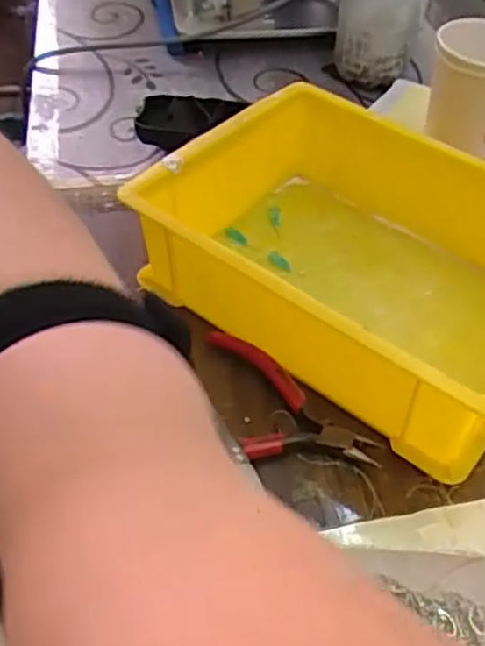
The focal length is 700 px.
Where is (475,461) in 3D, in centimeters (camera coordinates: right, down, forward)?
(12.1, 7.1, 35.7)

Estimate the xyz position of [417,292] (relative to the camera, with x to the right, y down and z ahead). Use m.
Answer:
(0.113, -0.020, 0.444)

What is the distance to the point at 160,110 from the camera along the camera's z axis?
56.8cm

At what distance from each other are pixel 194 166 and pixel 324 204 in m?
0.123

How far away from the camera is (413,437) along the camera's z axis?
1.186 feet

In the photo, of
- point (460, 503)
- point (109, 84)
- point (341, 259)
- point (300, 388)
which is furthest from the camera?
point (109, 84)

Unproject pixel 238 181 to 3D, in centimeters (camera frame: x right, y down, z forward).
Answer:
(-0.3, -9.6, 47.1)

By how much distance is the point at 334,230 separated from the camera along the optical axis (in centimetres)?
49.8

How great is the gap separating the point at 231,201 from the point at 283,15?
28.6 cm

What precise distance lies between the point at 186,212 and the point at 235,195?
5.7 centimetres

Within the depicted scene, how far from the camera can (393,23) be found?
22.29 inches

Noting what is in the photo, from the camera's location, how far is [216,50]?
2.180 feet

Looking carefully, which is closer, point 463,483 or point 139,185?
point 463,483

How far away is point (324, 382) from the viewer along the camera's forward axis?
42.0cm

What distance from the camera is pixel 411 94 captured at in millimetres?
604

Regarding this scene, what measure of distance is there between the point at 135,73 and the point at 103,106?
0.230ft

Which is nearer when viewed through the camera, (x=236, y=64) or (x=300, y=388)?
(x=300, y=388)

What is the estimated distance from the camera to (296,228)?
49.8 cm

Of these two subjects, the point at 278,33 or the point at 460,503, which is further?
the point at 278,33

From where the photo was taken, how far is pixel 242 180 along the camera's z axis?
1.557 feet

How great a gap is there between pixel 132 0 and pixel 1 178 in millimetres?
564

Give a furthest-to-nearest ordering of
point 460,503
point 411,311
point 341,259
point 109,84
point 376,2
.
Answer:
point 109,84 → point 376,2 → point 341,259 → point 411,311 → point 460,503
